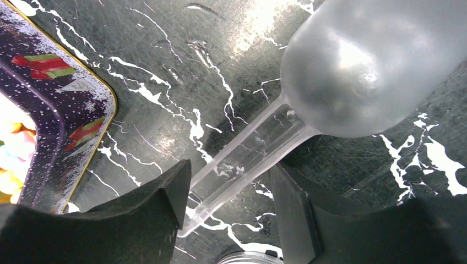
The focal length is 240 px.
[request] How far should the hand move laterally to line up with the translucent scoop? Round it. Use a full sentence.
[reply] The sideways correction needed to align the end effector with the translucent scoop is 5 centimetres to the right.
